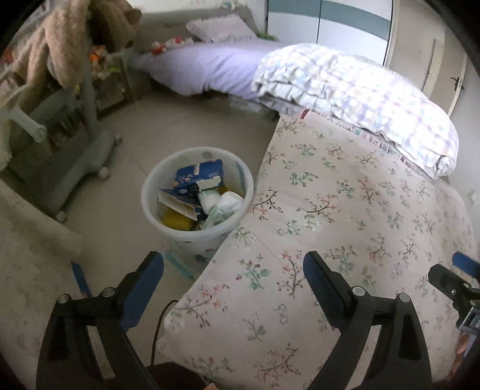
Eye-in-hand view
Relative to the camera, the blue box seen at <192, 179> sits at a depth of 30.6 cm.
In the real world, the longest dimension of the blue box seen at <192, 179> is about 9.0 cm.
